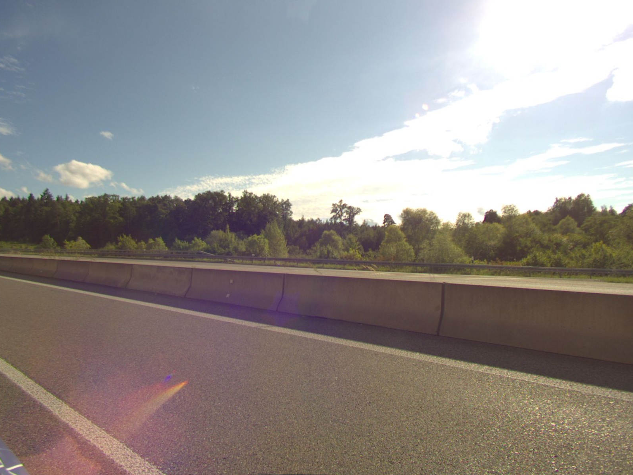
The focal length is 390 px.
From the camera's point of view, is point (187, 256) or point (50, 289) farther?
point (187, 256)

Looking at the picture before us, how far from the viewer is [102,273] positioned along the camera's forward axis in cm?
1421

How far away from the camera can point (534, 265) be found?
32232mm

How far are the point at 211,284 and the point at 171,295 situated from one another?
151cm

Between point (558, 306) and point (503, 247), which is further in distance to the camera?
point (503, 247)

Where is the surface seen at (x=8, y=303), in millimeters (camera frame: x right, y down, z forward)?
(-7822, 1635, 9631)

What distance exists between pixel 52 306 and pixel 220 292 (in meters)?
3.97

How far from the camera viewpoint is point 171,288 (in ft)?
36.4

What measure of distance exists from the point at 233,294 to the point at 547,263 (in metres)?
30.3

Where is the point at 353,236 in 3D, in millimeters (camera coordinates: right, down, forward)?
(5074, -124, 54916)

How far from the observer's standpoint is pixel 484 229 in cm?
5576

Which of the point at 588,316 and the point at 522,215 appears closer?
the point at 588,316

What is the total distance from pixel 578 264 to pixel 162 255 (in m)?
42.6

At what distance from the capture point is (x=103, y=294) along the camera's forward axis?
11.4 meters

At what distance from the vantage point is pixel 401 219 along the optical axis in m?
48.8

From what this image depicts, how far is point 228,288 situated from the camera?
967 centimetres

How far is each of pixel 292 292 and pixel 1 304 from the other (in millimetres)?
7393

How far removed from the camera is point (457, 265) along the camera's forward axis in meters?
30.1

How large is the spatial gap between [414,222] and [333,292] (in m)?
39.8

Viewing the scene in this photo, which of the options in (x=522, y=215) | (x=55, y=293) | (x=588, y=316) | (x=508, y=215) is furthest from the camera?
(x=522, y=215)

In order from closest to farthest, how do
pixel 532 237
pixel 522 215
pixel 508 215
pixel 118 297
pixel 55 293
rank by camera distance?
1. pixel 118 297
2. pixel 55 293
3. pixel 532 237
4. pixel 508 215
5. pixel 522 215

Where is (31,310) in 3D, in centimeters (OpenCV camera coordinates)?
(-646, 160, 861)

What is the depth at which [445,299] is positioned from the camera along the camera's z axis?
6373 mm
